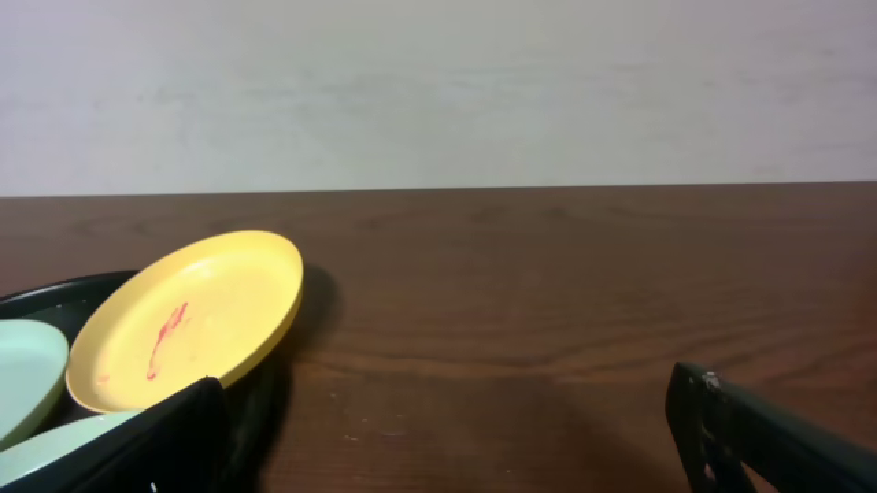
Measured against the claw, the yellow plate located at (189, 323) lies left.
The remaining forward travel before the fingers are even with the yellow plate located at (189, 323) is 22.6cm.
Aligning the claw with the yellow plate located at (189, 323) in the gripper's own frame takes 20.0cm left and 13.6cm down.
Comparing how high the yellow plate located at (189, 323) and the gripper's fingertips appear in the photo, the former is higher.
